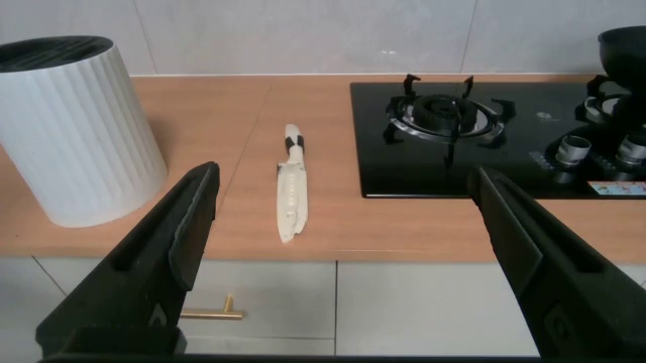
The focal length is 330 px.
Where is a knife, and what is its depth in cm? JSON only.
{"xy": [291, 184], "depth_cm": 43.2}
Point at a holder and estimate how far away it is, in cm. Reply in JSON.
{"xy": [76, 126], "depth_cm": 35.6}
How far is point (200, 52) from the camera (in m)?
0.852
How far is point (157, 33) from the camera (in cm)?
82.4
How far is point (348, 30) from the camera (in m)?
0.804
